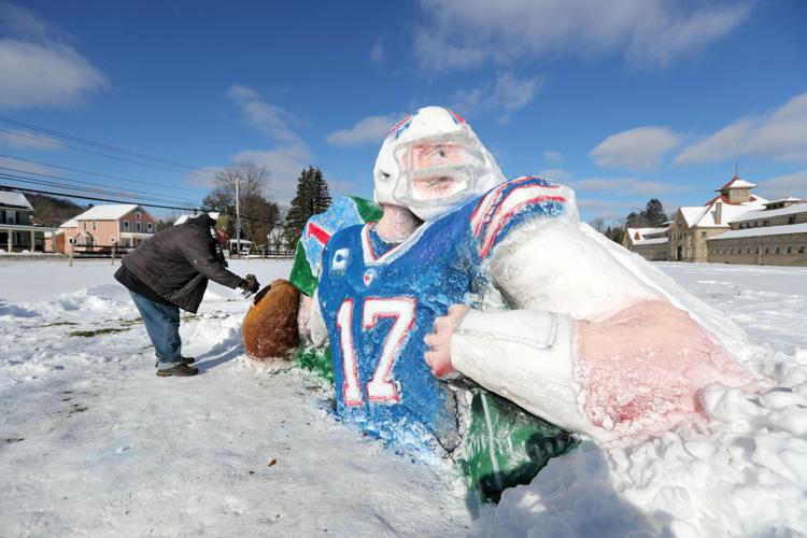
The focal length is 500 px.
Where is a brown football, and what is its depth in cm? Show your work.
Pixel: (272, 322)
Edge pixels: (262, 359), (284, 280)
Size in pixels = √((284 − 262)² + (359 − 280)²) = 82 px
Actual size ≈ 70.9 cm
Depth = focal length × actual size / size in pixels = 500 × 70.9 / 82 = 432.3 cm
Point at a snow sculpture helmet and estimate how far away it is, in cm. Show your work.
Pixel: (433, 164)
Edge pixels: (373, 171), (492, 157)
Size in pixels = √((492 − 373)² + (171 − 157)²) = 120 px
Actual size ≈ 69.9 cm
Depth = focal length × actual size / size in pixels = 500 × 69.9 / 120 = 291.2 cm
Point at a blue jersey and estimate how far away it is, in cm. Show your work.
Pixel: (409, 308)
Edge pixels: (347, 418), (525, 177)
Size in pixels = √((525 − 347)² + (418 − 177)²) = 300 px
Actual size ≈ 167.5 cm
Depth = focal length × actual size / size in pixels = 500 × 167.5 / 300 = 279.2 cm
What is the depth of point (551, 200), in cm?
240.0
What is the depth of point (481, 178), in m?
2.932
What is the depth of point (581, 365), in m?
1.947
